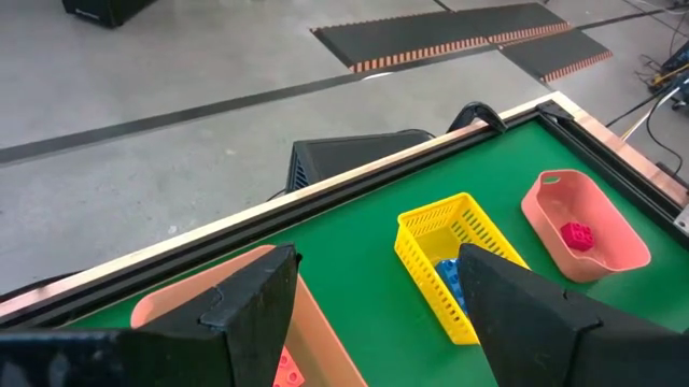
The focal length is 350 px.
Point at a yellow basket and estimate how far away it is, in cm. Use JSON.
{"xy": [450, 221], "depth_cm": 46.0}
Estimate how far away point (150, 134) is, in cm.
160.0
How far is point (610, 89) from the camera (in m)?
2.84
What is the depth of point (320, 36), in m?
2.41
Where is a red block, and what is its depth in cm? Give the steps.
Pixel: (577, 235)
Opposite edges: (577, 223), (577, 249)
Apparent size = 249 − 223 = 26 px
Physical size ≈ 3.8 cm
Distance from the camera = focal length × physical size ÷ apparent size = 350 × 3.8 ÷ 26 = 51.2 cm
